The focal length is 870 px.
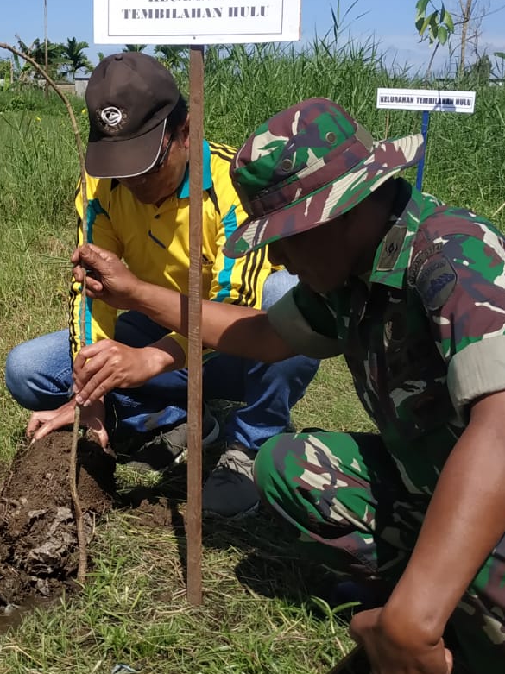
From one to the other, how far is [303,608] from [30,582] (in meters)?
0.71

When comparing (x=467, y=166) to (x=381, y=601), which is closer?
(x=381, y=601)

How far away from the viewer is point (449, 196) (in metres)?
7.69

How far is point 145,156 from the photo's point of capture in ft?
7.54

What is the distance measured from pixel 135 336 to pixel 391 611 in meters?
1.76

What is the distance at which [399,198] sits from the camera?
1688mm

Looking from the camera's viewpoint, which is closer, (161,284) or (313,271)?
(313,271)

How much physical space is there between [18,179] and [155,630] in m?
4.57

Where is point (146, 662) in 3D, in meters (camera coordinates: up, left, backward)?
(-0.75, 0.25, -2.09)

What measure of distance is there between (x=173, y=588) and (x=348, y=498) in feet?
2.12

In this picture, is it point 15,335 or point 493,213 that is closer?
point 15,335

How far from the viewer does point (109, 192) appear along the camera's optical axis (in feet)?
8.87

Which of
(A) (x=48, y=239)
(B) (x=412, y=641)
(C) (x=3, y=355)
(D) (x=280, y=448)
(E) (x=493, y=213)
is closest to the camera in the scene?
(B) (x=412, y=641)

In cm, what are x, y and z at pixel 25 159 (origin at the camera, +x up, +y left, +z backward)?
(133, 170, -634)

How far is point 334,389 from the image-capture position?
4026 mm

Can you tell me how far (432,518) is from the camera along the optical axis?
1.40 meters

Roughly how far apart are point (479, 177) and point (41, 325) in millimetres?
5107

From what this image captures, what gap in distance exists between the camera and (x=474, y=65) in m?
10.9

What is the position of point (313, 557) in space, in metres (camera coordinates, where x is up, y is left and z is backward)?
(-0.50, -0.14, -2.08)

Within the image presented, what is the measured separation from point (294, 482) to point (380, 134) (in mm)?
5870

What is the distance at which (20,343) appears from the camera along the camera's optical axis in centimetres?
393

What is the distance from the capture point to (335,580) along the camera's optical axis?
249 cm

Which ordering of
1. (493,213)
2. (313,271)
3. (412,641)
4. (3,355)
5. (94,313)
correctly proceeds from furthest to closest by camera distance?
(493,213) > (3,355) > (94,313) > (313,271) > (412,641)
